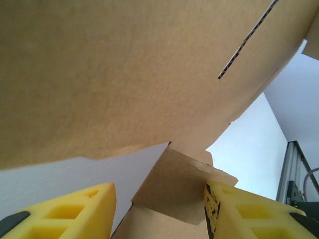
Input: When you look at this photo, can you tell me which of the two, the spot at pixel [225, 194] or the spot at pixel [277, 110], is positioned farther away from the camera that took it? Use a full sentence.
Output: As for the spot at pixel [225, 194] and the spot at pixel [277, 110], the farther away is the spot at pixel [277, 110].
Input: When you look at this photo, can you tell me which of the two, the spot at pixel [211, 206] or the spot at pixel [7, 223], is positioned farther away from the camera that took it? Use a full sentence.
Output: As for the spot at pixel [211, 206] and the spot at pixel [7, 223], the farther away is the spot at pixel [211, 206].
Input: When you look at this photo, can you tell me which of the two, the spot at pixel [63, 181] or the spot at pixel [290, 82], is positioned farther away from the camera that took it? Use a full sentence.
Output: As for the spot at pixel [63, 181] and the spot at pixel [290, 82], the farther away is the spot at pixel [290, 82].
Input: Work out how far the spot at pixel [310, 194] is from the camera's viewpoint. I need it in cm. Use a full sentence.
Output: The spot at pixel [310, 194] appears at a camera distance of 62.3cm.
